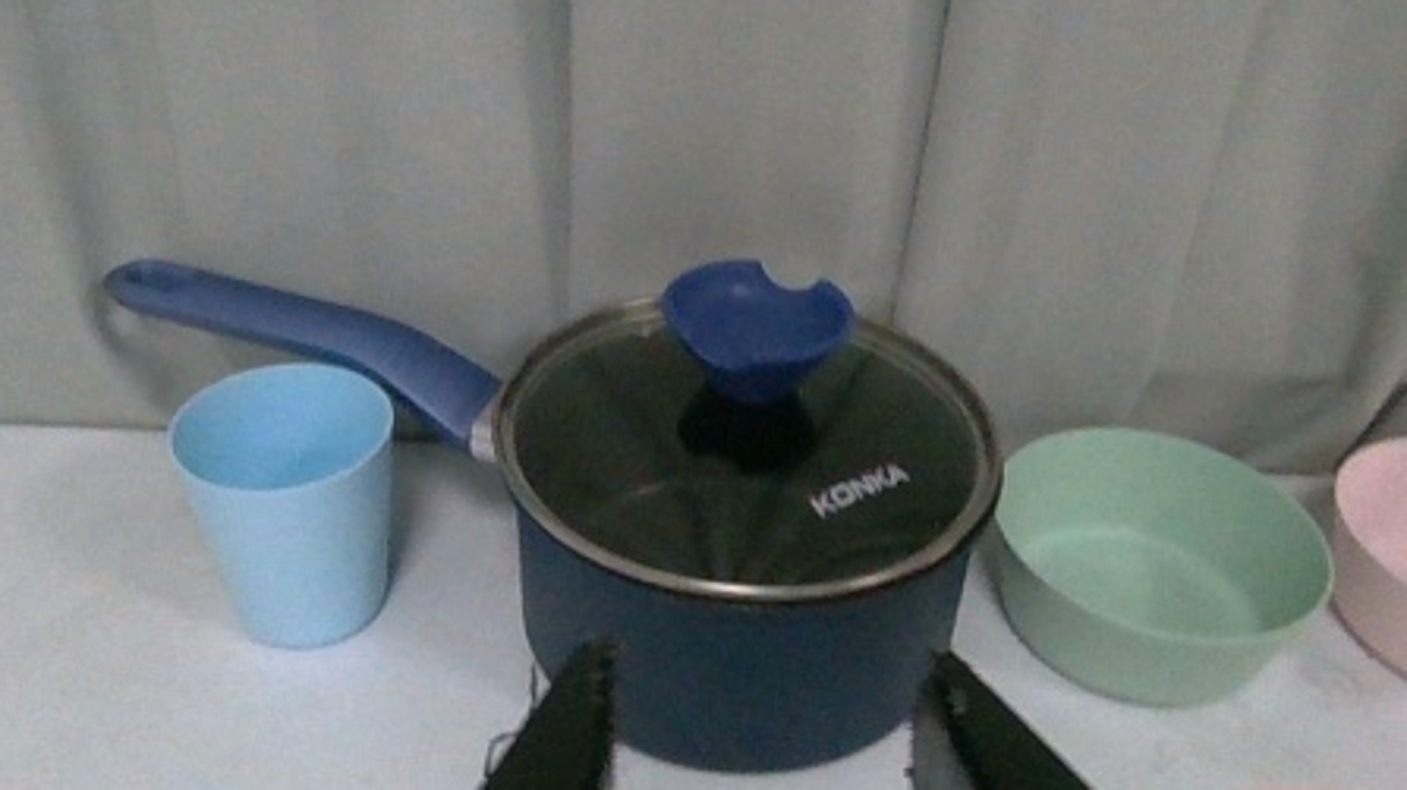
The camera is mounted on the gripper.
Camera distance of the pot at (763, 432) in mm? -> Approx. 416 millimetres
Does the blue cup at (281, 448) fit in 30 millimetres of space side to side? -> No
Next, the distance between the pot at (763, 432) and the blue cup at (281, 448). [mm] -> Approx. 184 millimetres
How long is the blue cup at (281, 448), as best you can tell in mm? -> Approx. 103 millimetres
